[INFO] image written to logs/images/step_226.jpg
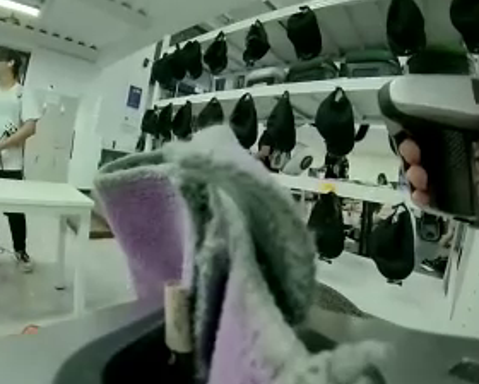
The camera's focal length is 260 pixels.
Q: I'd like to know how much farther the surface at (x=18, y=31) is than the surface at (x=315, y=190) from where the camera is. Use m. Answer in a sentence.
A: Taking the surface at (x=315, y=190) as the reference, the surface at (x=18, y=31) is farther away by 1.75 m.
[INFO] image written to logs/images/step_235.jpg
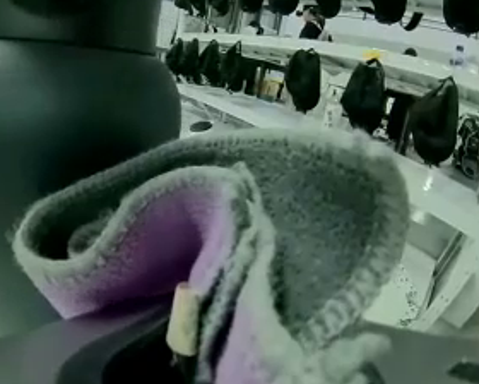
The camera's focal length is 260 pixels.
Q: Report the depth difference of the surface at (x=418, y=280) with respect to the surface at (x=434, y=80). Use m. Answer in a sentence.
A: The depth of the surface at (x=418, y=280) exceeds that of the surface at (x=434, y=80) by 0.40 m.
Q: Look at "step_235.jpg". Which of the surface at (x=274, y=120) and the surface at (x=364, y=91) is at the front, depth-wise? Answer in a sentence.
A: Comparing how far the surface at (x=274, y=120) and the surface at (x=364, y=91) are from the camera, the nearer is the surface at (x=364, y=91).
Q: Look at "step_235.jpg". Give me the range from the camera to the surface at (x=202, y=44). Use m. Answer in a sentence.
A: Seen from the camera, the surface at (x=202, y=44) lies at a depth of 1.47 m.
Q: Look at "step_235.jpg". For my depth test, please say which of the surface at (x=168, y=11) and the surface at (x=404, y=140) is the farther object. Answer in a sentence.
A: Of the two, the surface at (x=168, y=11) and the surface at (x=404, y=140), the farther is the surface at (x=168, y=11).
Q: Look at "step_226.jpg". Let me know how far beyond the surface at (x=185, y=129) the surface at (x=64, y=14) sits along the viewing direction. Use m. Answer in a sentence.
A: Relative to the surface at (x=185, y=129), the surface at (x=64, y=14) is further back by 1.20 m.
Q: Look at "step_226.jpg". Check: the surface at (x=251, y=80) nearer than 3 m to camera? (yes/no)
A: Yes
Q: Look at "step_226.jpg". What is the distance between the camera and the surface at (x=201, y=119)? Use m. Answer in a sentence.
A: From where the picture was taken, the surface at (x=201, y=119) is about 1.38 m away.
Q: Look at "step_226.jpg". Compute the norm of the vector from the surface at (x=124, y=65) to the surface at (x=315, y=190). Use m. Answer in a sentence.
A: The distance separating the surface at (x=124, y=65) and the surface at (x=315, y=190) is roughly 5.02 m.
